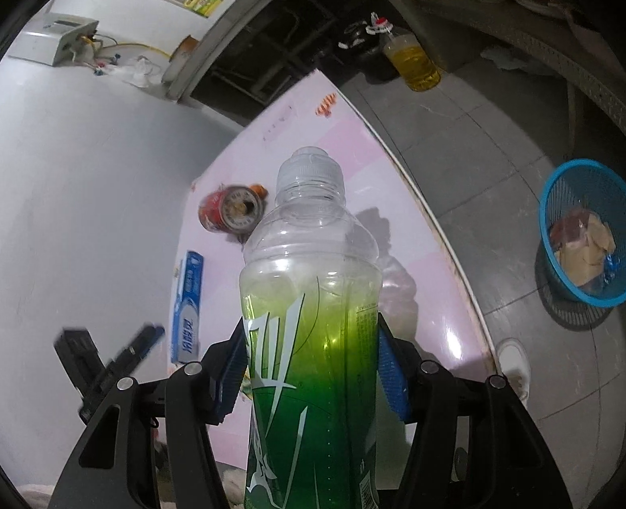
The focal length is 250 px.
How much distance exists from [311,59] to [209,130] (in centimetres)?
72.2

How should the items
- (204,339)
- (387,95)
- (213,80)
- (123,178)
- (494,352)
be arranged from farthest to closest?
(213,80) → (387,95) → (123,178) → (204,339) → (494,352)

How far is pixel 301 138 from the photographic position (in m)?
0.310

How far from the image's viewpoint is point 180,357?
317 mm

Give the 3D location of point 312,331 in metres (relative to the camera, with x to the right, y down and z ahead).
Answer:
(0.000, 0.028, 0.086)

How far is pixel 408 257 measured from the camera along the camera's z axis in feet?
0.507

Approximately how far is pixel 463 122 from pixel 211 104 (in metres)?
1.159

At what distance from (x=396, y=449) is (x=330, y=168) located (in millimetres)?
172

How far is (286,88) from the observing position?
4.423ft

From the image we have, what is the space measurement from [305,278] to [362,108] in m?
1.189

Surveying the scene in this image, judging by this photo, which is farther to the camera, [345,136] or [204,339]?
[204,339]

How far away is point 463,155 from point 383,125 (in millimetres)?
399

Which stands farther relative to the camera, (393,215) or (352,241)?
(393,215)

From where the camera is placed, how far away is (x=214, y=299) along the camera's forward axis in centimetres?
34.7

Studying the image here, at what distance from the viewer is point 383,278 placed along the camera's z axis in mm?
163

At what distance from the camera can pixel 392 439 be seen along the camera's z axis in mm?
113

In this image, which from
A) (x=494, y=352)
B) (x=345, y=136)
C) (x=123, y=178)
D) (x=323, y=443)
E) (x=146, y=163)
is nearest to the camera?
(x=323, y=443)

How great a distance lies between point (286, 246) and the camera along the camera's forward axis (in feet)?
0.328

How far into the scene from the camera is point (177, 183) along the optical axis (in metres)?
0.762

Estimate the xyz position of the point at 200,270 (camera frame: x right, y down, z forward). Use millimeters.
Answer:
(-203, 29, 412)

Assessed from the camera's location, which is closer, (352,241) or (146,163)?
(352,241)

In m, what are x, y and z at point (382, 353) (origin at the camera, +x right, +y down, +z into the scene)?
(0.029, 0.041, 0.094)

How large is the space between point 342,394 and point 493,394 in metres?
0.054
